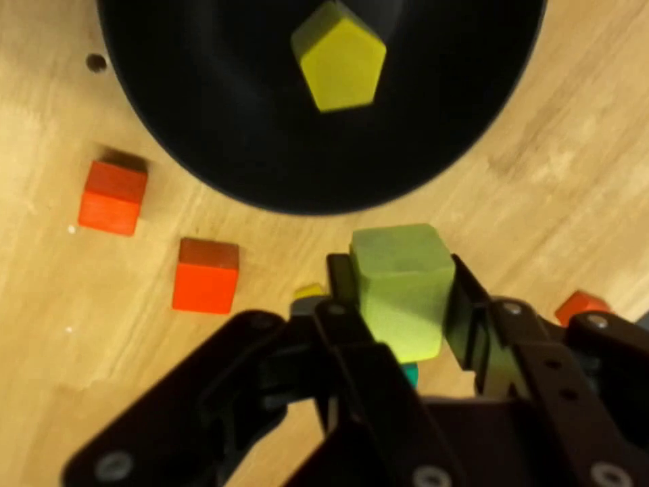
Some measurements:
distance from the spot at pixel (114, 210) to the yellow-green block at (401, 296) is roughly 6.8 inches
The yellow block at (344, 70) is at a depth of 8.4 inches.
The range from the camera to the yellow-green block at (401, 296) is 5.8 inches.
